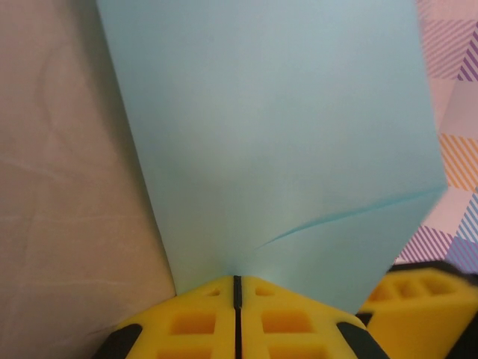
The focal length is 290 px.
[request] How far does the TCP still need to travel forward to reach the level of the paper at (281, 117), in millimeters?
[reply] Estimated 12 mm.
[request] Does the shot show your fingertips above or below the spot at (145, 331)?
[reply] The fingertips appear above the spot at (145, 331) in the shot.
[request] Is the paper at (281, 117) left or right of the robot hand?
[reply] Right, no doubt.
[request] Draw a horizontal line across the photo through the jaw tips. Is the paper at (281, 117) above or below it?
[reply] In the photo, the paper at (281, 117) is above the jaw tips.
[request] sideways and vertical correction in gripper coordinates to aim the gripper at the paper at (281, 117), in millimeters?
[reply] The gripper should go 12 mm right and 52 mm up.
